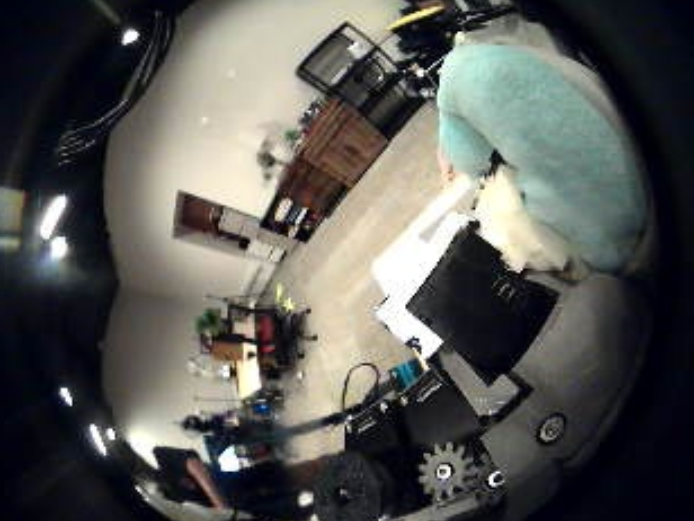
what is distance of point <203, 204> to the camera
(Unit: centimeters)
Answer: 204.4 centimeters
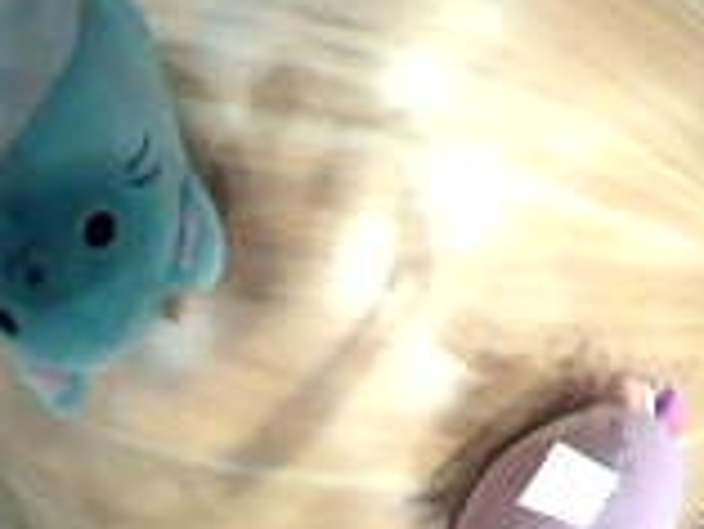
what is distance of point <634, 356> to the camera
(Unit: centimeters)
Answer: 15.0 centimeters
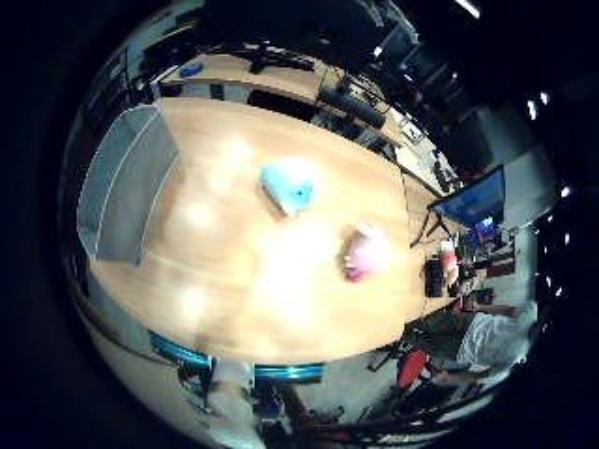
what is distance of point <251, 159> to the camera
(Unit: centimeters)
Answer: 35.6 centimeters
